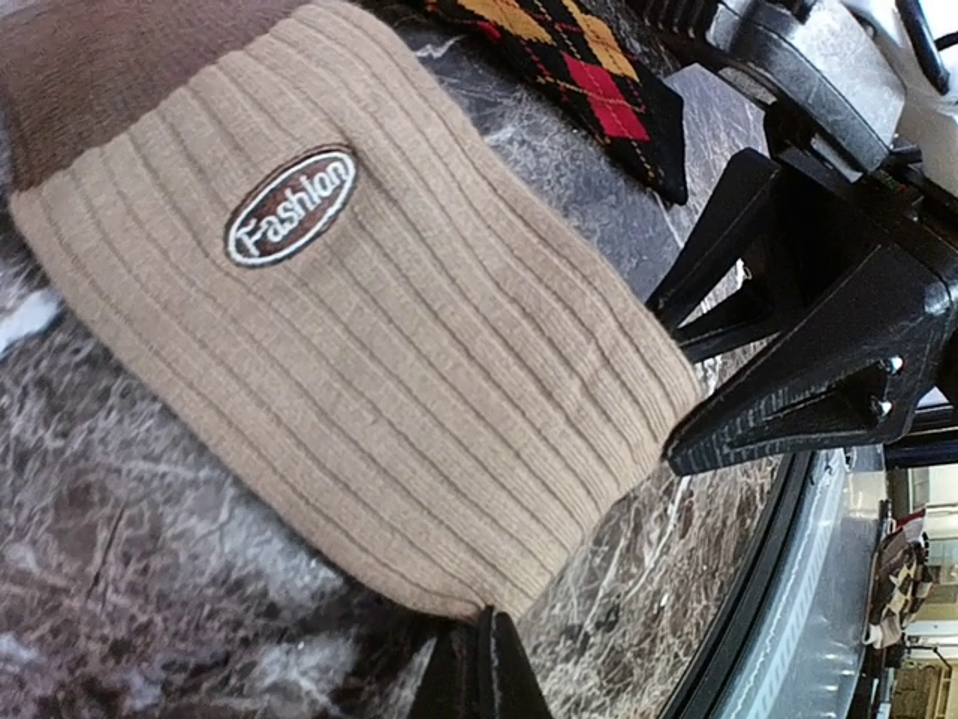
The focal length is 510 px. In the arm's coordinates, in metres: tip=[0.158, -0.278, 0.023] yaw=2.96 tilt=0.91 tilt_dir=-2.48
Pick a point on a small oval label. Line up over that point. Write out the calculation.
Small oval label: at (294, 205)
Where the gripper would land: (436, 619)
Gap right in the picture ≈ -0.039 m
Gap up in the picture ≈ 0.080 m
Picture right, in the arm's axes = (cos(yaw), sin(yaw)) = (cos(2.96), sin(2.96)) = (-0.984, 0.181)
Picture up, in the arm's axes = (-sin(yaw), cos(yaw)) = (-0.181, -0.984)
Move = gap right × picture right + gap up × picture up = -0.039 × (-0.984, 0.181) + 0.080 × (-0.181, -0.984) = (0.024, -0.086) m
Goal = tip + move = (0.158, -0.278) + (0.024, -0.086) = (0.182, -0.364) m
Length of the move = √(0.024² + (-0.086)²) = 0.089 m
Lined up before the move (within 0.02 m)? 0.089 ≥ 0.02, so no
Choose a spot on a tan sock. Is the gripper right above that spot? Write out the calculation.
Tan sock: at (258, 198)
Where the gripper would land: (436, 619)
Gap right in the picture ≈ -0.046 m
Gap up in the picture ≈ 0.081 m
Picture right, in the arm's axes = (cos(yaw), sin(yaw)) = (cos(2.96), sin(2.96)) = (-0.984, 0.181)
Picture up, in the arm's axes = (-sin(yaw), cos(yaw)) = (-0.181, -0.984)
Move = gap right × picture right + gap up × picture up = -0.046 × (-0.984, 0.181) + 0.081 × (-0.181, -0.984) = (0.031, -0.088) m
Goal = tip + move = (0.158, -0.278) + (0.031, -0.088) = (0.189, -0.366) m
Length of the move = √(0.031² + (-0.088)²) = 0.093 m
Lined up (within 0.02 m)? 0.093 ≥ 0.02, so no
